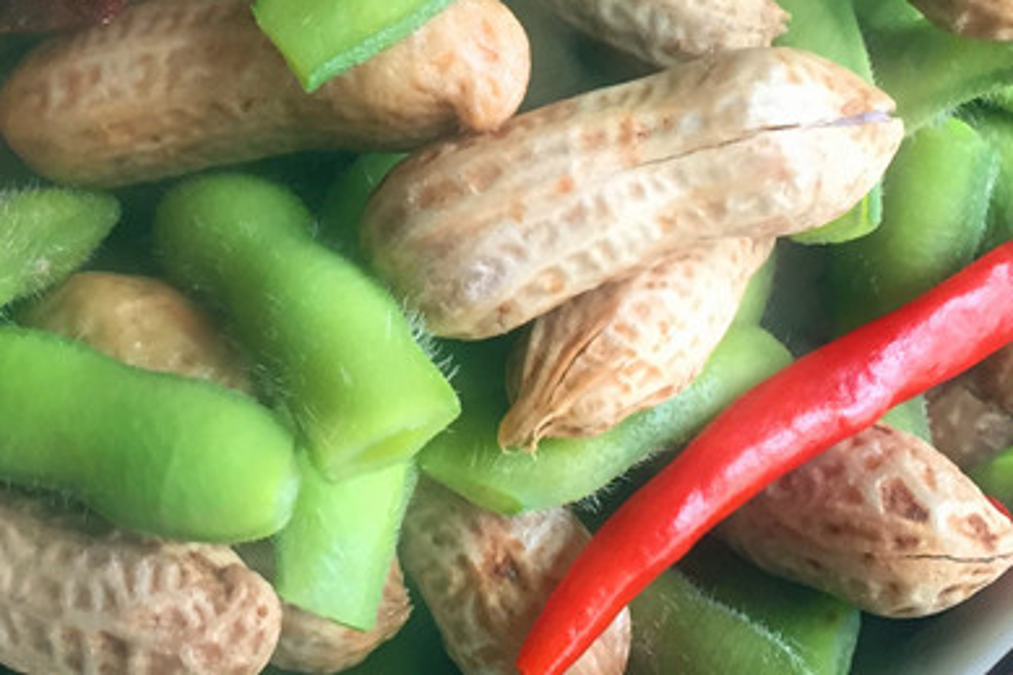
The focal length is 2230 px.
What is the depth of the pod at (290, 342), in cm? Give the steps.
Edges: (194, 179), (410, 458)
Real size ≈ 2.6 cm
Apparent size = √((410 − 194)² + (458 − 179)²) = 353 px
Depth = focal length × real size ÷ apparent size = 2230 × 2.6 ÷ 353 = 16.4 cm
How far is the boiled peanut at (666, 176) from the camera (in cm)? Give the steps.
Edges: (371, 271), (886, 98)
Real size ≈ 4.3 cm
Apparent size = √((886 − 371)² + (271 − 98)²) = 543 px
Depth = focal length × real size ÷ apparent size = 2230 × 4.3 ÷ 543 = 17.7 cm
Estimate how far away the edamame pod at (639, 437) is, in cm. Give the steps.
Edges: (455, 384), (790, 359)
Real size ≈ 2.6 cm
Apparent size = √((790 − 455)² + (384 − 359)²) = 336 px
Depth = focal length × real size ÷ apparent size = 2230 × 2.6 ÷ 336 = 17.3 cm
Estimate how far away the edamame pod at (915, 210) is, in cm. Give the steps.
Edges: (971, 125), (837, 330)
Real size ≈ 2.1 cm
Apparent size = √((971 − 837)² + (330 − 125)²) = 245 px
Depth = focal length × real size ÷ apparent size = 2230 × 2.1 ÷ 245 = 19.1 cm
